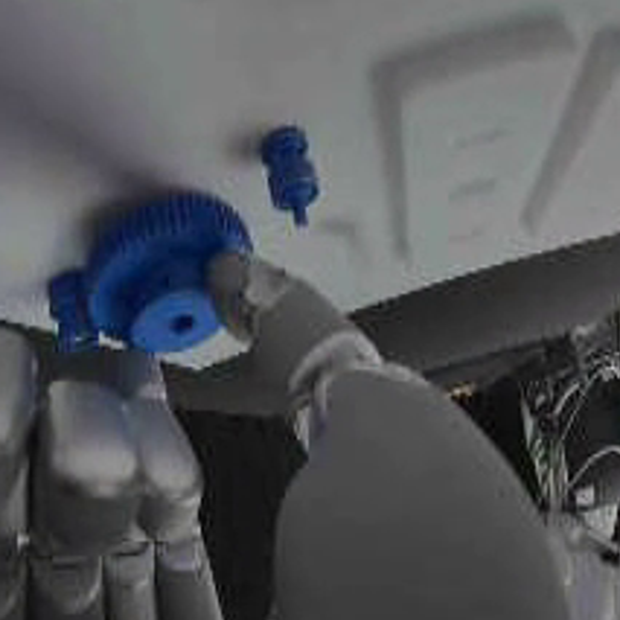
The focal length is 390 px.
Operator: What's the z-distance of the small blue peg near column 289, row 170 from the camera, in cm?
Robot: It's roughly 10.7 centimetres from the lens.
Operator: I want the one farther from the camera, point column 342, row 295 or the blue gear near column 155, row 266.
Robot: I think point column 342, row 295.
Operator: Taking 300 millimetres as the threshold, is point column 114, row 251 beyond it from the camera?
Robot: Nope
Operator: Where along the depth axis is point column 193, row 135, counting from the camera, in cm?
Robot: 10.2 centimetres.
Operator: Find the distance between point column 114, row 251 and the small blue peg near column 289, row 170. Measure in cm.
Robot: It's about 5.6 centimetres.
